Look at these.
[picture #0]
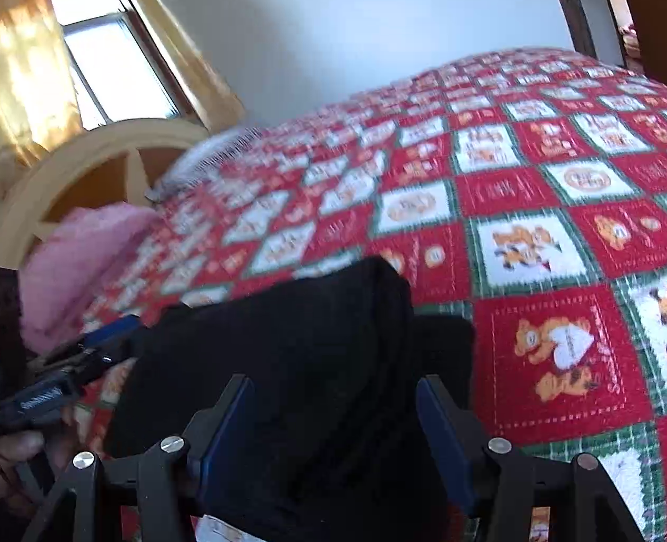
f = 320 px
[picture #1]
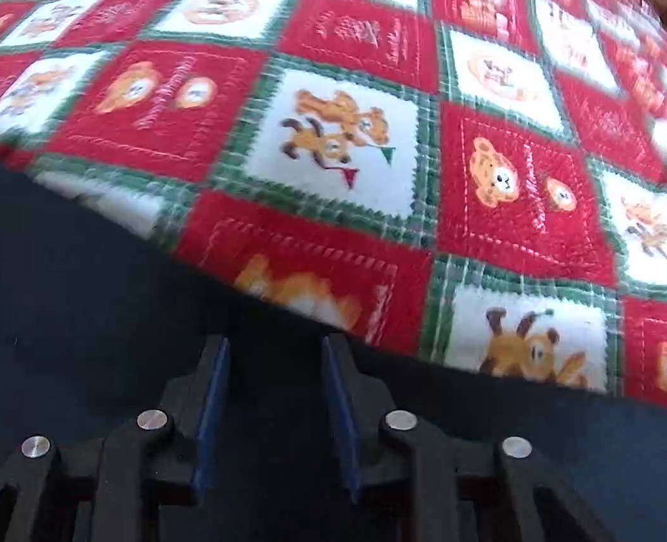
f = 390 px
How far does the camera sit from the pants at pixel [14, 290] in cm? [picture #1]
The pants at pixel [14, 290] has a depth from the camera of 11.0 centimetres.
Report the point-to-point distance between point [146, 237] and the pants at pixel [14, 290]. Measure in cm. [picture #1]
Measured point to point, point [146, 237] and the pants at pixel [14, 290] are 5.8 centimetres apart.
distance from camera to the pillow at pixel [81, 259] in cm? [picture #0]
The distance from the camera to the pillow at pixel [81, 259] is 70.2 centimetres.
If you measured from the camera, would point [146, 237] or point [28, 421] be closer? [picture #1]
Looking at point [146, 237] and point [28, 421], what sits nearer the lens is point [28, 421].
